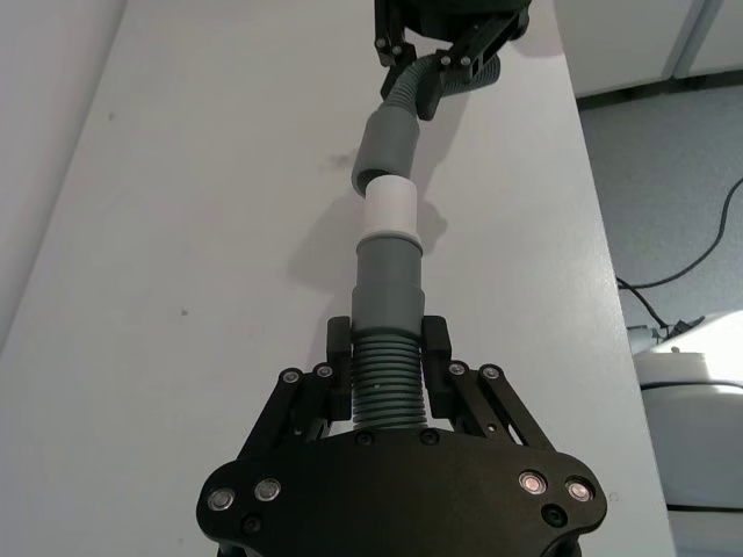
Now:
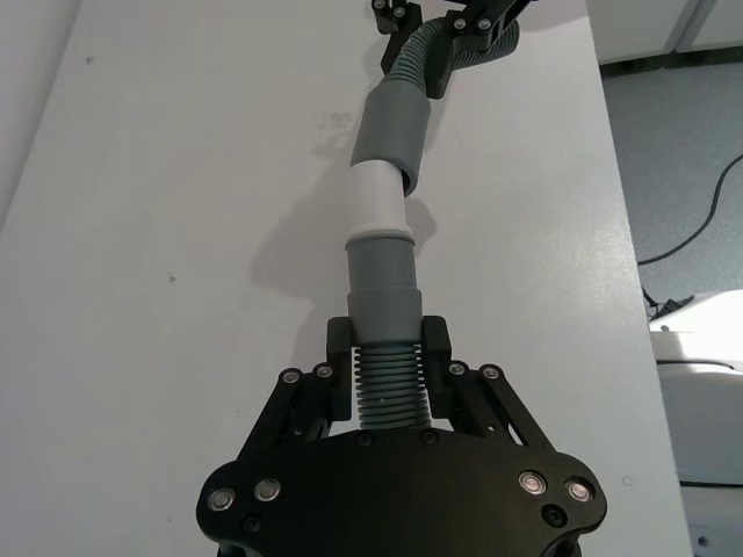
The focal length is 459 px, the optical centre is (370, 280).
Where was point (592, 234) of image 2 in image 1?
[576, 259]
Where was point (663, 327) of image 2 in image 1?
[673, 349]
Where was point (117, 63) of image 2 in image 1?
[142, 115]
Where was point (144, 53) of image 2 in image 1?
[165, 106]
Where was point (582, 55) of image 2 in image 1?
[563, 93]
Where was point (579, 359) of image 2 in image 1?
[567, 375]
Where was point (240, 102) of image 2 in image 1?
[251, 147]
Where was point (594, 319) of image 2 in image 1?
[580, 338]
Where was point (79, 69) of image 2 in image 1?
[108, 121]
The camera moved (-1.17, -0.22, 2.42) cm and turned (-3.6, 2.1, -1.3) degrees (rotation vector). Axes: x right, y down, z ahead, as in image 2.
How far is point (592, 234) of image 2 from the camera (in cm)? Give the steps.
In image 1: (576, 259)
Lens distortion: small
With the camera's turn undone = (576, 259) rotated by (3.6, -2.1, 1.3) degrees = (558, 235)
Disparity in x = 558 - 592 = -34 px
Pixels from centre = 558 - 370 = 188 px
Depth = (focal length * move right - pixels from centre * move ahead) / disparity = (459 * (-1.17) - 188 * 2.42) / (-34) = (-537.03 - 454.96) / (-34) = -991.99 / (-34) = 29.2 cm
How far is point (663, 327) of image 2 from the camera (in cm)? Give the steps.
In image 1: (673, 349)
Lens distortion: small
With the camera's turn undone = (673, 349) rotated by (3.6, -2.1, 1.3) degrees = (646, 325)
Disparity in x = 646 - 663 = -17 px
Pixels from centre = 646 - 370 = 276 px
Depth = (focal length * move right - pixels from centre * move ahead) / disparity = (459 * (-1.17) - 276 * 2.42) / (-17) = (-537.03 - 667.92) / (-17) = -1204.95 / (-17) = 70.9 cm
